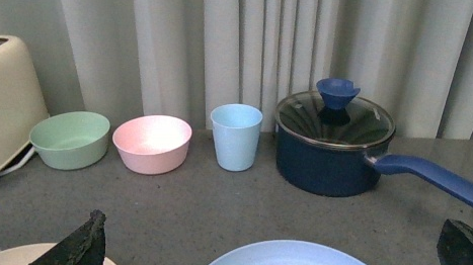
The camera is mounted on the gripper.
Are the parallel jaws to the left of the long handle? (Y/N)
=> Y
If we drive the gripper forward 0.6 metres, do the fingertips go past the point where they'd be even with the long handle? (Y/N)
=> Y
